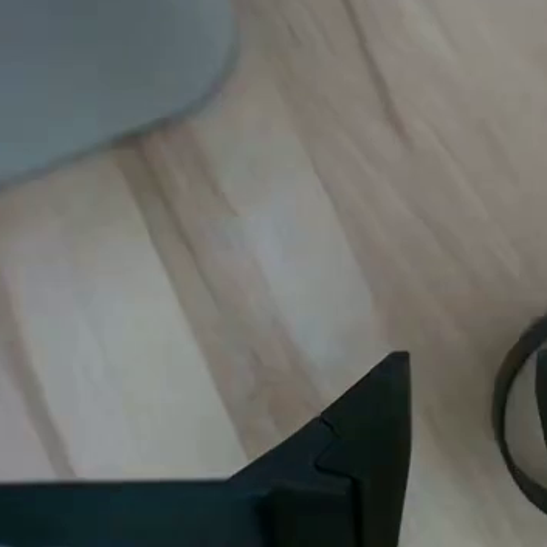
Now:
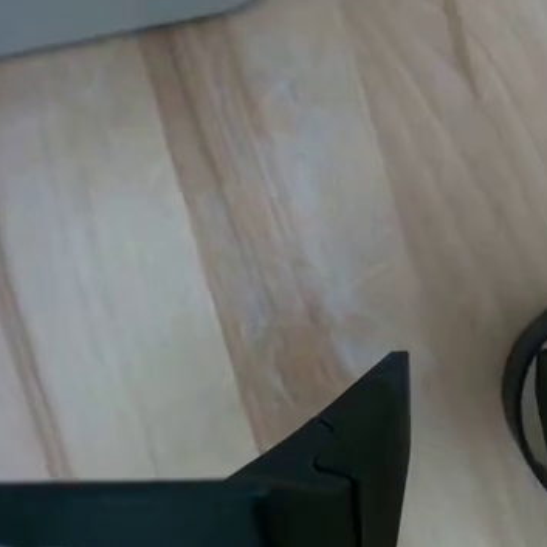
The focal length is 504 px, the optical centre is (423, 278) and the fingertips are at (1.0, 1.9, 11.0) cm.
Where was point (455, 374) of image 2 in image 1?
[434, 401]
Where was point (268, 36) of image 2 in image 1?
[221, 127]
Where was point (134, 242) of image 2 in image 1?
[131, 324]
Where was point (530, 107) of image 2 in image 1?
[459, 147]
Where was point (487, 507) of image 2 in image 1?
[484, 521]
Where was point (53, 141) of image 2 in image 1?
[54, 246]
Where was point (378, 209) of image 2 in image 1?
[338, 260]
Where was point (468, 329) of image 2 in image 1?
[439, 357]
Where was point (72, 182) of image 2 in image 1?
[72, 278]
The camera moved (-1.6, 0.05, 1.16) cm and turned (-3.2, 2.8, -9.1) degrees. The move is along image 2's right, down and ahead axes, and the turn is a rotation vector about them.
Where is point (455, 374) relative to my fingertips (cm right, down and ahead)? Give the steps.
Same point in image 1: (434, 401)
Lens distortion: small
Corrected for the turn = (434, 401) rotated by (3.2, -2.8, 9.1) degrees = (392, 370)
Parallax in x = 392 − 455 = -63 px
Pixels from centre = 392 − 423 = -31 px
Depth = (focal length × move right − pixels from centre × move ahead) ÷ parallax = (504 × (-1.6) − (-31) × 1.16) ÷ (-63) = (-806.4 − (-35.96)) ÷ (-63) = -770.44 ÷ (-63) = 12.2 cm
Right of the camera = (x − centre x) × depth ÷ focal length = (455 − 423) × 12.2 ÷ 504 = 0.8 cm
Down from the camera = (y − centre y) × depth ÷ focal length = (374 − 278) × 12.2 ÷ 504 = 2.3 cm
Offset = (right, down, depth) − fingertips = (0.8, 2.3, 12.2) − (1.0, 1.9, 11.0) = (-0.2, 0.4, 1.2) cm
Between the fingers? maybe
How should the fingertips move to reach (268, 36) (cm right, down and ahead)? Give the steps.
Same point in image 1: (221, 127)
Lens distortion: small
Corrected for the turn = (221, 127) rotated by (3.2, -2.8, 9.1) degrees = (217, 59)
Parallax in x = 217 − 268 = -51 px
Pixels from centre = 217 − 423 = -206 px
Depth = (focal length × move right − pixels from centre × move ahead) ÷ parallax = (504 × (-1.6) − (-206) × 1.16) ÷ (-51) = (-806.4 − (-238.96)) ÷ (-51) = -567.44 ÷ (-51) = 11.1 cm
Right of the camera = (x − centre x) × depth ÷ focal length = (268 − 423) × 11.1 ÷ 504 = -3.4 cm
Down from the camera = (y − centre y) × depth ÷ focal length = (36 − 278) × 11.1 ÷ 504 = -5.3 cm
Offset = (right, down, depth) − fingertips = (-3.4, -5.3, 11.1) − (1.0, 1.9, 11.0) = (-4.4, -7.2, 0.1) cm
Between the fingers? no
